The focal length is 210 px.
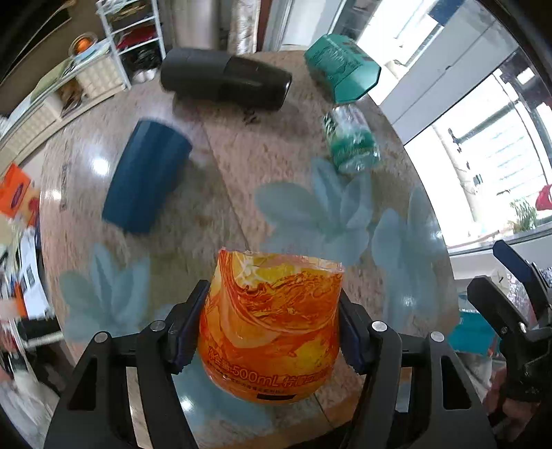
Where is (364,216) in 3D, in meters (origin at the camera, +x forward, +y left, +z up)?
(0.272, -0.128, 0.018)

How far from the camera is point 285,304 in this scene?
6.1cm

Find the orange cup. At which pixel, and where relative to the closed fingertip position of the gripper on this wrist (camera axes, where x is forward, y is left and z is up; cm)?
(271, 321), offset (-7.1, 0.0, 0.7)

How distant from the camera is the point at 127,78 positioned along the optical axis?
928 millimetres

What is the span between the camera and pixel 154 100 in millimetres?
256

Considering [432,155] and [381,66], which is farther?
[381,66]

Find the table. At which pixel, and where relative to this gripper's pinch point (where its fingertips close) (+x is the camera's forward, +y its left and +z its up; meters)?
(224, 165), offset (0.122, 0.058, 0.114)

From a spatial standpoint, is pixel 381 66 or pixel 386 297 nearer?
pixel 386 297

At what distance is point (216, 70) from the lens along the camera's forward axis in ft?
0.67

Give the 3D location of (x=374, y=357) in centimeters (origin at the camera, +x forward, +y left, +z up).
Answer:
(6.0, -3.7, -4.7)

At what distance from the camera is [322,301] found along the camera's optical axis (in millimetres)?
66

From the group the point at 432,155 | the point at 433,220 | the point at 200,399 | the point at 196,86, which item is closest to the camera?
the point at 200,399

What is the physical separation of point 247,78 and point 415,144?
1.77m

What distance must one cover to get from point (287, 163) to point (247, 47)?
54.11 inches

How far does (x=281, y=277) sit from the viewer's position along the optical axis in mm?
63

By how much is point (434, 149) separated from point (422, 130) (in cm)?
142.5

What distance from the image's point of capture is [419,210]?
0.29 metres

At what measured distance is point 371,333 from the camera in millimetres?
70

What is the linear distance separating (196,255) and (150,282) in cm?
6.6
